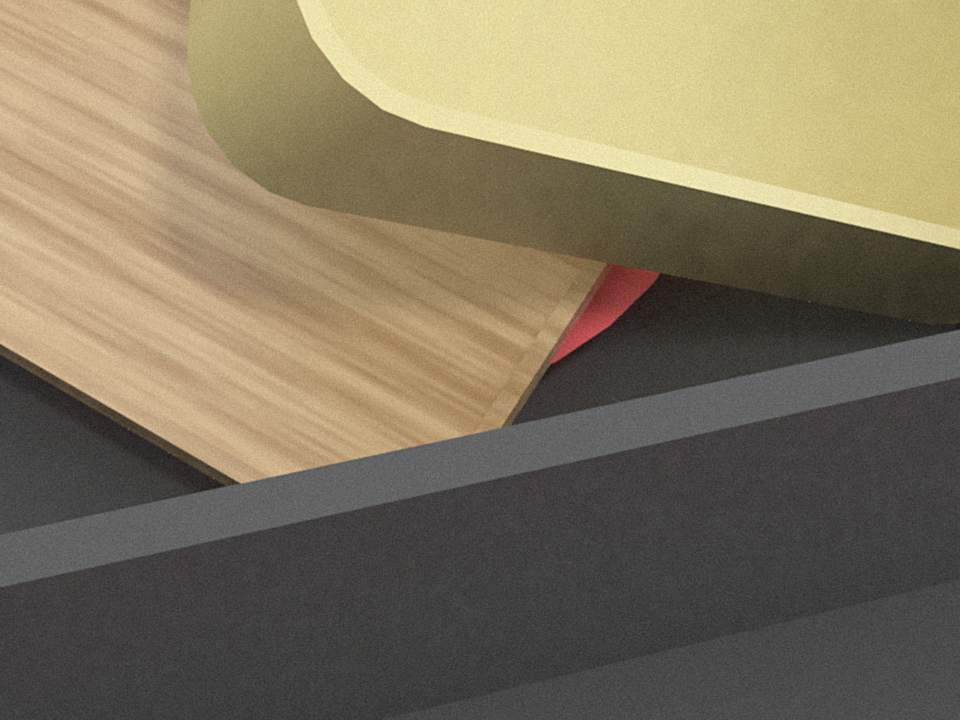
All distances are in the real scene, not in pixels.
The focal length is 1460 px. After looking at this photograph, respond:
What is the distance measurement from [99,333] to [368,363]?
8.6cm

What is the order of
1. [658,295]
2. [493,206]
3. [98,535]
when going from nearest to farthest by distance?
[98,535] < [493,206] < [658,295]

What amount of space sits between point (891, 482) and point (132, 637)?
185mm

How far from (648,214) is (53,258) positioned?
202 mm

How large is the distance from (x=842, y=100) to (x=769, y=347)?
87 millimetres

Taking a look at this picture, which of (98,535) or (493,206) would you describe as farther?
(493,206)

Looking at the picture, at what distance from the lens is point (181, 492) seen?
469 millimetres

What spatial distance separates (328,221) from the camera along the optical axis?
1.584 ft

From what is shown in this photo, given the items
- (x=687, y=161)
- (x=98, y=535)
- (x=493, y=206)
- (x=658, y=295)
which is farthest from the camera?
(x=658, y=295)

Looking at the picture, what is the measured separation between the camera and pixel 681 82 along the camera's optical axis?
45.7 centimetres

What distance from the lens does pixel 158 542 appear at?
285 millimetres

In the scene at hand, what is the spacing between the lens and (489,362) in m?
0.460

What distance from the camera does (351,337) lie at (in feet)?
1.519

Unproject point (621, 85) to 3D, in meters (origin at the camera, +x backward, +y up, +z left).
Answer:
(-0.445, 0.083, -0.043)

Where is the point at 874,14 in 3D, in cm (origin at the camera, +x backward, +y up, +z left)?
(-50.9, 12.0, -13.7)

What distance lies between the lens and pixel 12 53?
0.512m

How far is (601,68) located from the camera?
442mm

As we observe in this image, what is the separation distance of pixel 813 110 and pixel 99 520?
294 mm

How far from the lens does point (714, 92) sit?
0.464 meters

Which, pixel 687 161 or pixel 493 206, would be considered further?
pixel 687 161

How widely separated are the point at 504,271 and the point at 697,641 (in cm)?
13.2

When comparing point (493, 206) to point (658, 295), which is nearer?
point (493, 206)

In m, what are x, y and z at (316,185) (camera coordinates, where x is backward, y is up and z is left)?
(-0.372, 0.044, 0.042)
